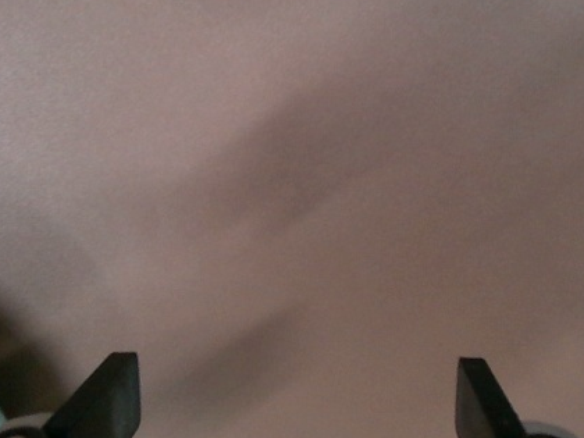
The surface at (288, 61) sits 21.2 centimetres from the camera.
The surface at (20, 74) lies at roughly 20.0 centimetres from the camera.
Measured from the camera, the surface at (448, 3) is 21.5 centimetres away.
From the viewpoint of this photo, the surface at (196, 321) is 24.2 centimetres away.
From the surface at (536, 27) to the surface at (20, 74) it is 21.0 centimetres.
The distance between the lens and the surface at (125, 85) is 20.6 centimetres.
